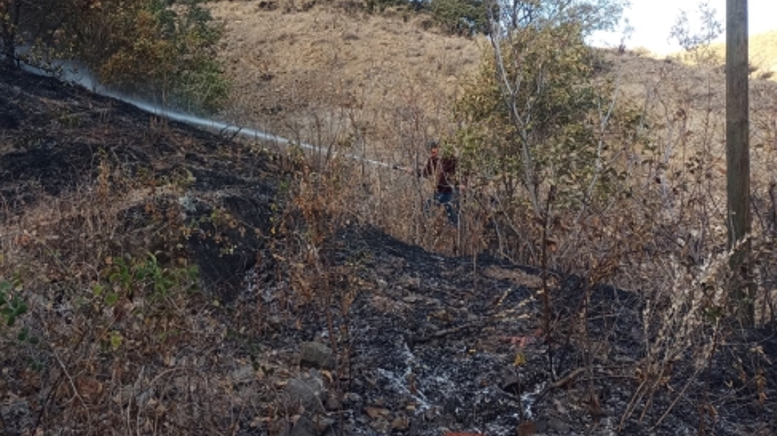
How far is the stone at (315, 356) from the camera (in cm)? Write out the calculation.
Edges: (299, 355), (335, 355)
True size ≈ 16.5 cm
Size in pixels = 335 - 299 = 36 px
Focal length ≈ 920 px
Distance = focal length × true size / size in pixels = 920 × 16.5 / 36 = 421.7 cm
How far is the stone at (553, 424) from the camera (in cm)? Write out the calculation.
Edges: (536, 424), (569, 426)
True size ≈ 13.4 cm
Size in pixels = √((569 - 536)² + (426 - 424)²) = 33 px
Distance = focal length × true size / size in pixels = 920 × 13.4 / 33 = 373.6 cm
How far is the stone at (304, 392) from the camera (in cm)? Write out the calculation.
Edges: (283, 390), (324, 390)
True size ≈ 16.8 cm
Size in pixels = 324 - 283 = 41 px
Distance = focal length × true size / size in pixels = 920 × 16.8 / 41 = 377.0 cm
